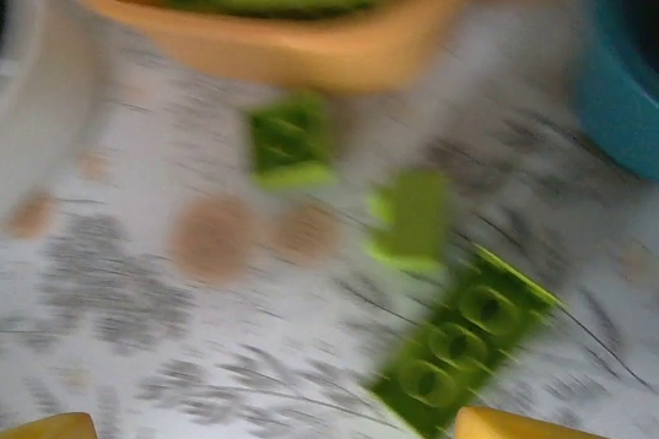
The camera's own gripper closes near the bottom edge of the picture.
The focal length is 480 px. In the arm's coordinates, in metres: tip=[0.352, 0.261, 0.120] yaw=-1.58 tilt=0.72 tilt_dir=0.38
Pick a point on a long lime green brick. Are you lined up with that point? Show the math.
Long lime green brick: pixel (439, 370)
Going straight down, the gripper lands at: (354, 397)
Offset right in the picture ≈ 0.033 m
Offset up in the picture ≈ 0.010 m
Picture right, in the arm's axes = (cos(yaw), sin(yaw)) = (cos(-1.58), sin(-1.58)) = (-0.009, -1.000)
Picture up, in the arm's axes = (-sin(yaw), cos(yaw)) = (1.000, -0.009)
Move = offset right * picture right + offset up * picture up = 0.033 * (-0.009, -1.000) + 0.010 * (1.000, -0.009) = (0.010, -0.033) m
Target = tip + move = (0.352, 0.261) + (0.010, -0.033) = (0.362, 0.228) m
Length of the move = sqrt(0.010^2 + (-0.033)^2) = 0.034 m
Lined up (within 0.02 m)? 0.034 >= 0.02, so no
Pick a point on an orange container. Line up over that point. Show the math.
Orange container: pixel (379, 48)
Going straight down, the gripper lands at: (354, 397)
Offset right in the picture ≈ 0.023 m
Offset up in the picture ≈ 0.109 m
Picture right, in the arm's axes = (cos(yaw), sin(yaw)) = (cos(-1.58), sin(-1.58)) = (-0.009, -1.000)
Picture up, in the arm's axes = (-sin(yaw), cos(yaw)) = (1.000, -0.009)
Move = offset right * picture right + offset up * picture up = 0.023 * (-0.009, -1.000) + 0.109 * (1.000, -0.009) = (0.109, -0.024) m
Target = tip + move = (0.352, 0.261) + (0.109, -0.024) = (0.461, 0.237) m
Length of the move = sqrt(0.109^2 + (-0.024)^2) = 0.112 m
Lined up before moving (within 0.02 m)? 0.112 >= 0.02, so no
